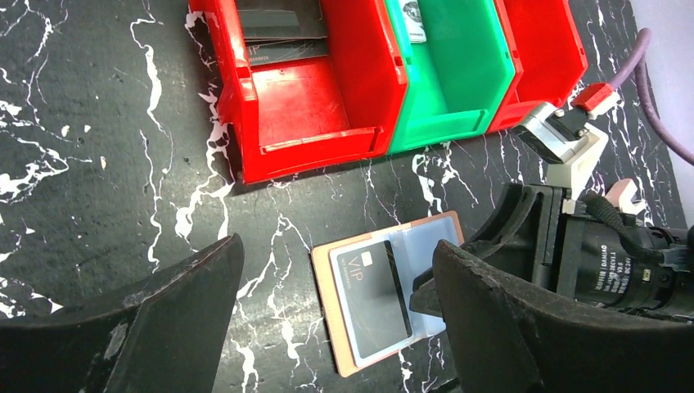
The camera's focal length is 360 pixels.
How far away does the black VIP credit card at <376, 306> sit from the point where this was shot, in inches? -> roughly 11.6 inches
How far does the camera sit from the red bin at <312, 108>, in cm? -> roughly 30.0 centimeters
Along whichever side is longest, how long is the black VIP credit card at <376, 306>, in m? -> roughly 0.086 meters
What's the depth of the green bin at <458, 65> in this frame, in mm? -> roughly 345 millimeters
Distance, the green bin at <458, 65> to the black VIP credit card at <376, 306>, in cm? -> roughly 24.2 centimeters
